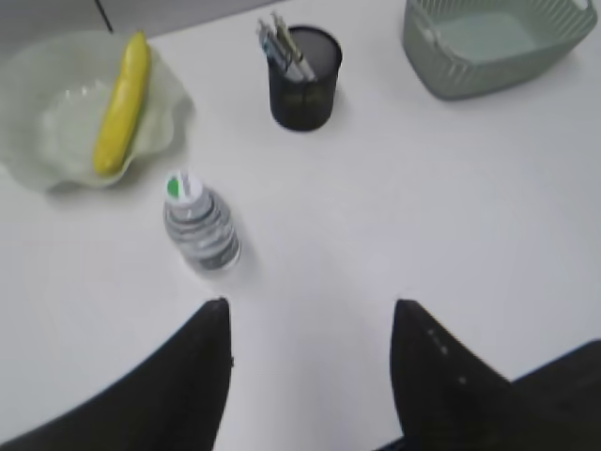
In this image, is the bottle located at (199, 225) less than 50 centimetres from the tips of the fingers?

Yes

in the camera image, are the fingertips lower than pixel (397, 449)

No

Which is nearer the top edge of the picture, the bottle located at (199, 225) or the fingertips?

The bottle located at (199, 225)

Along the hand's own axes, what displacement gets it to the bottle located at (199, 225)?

8.5 centimetres left, 6.9 centimetres down, 24.0 centimetres forward

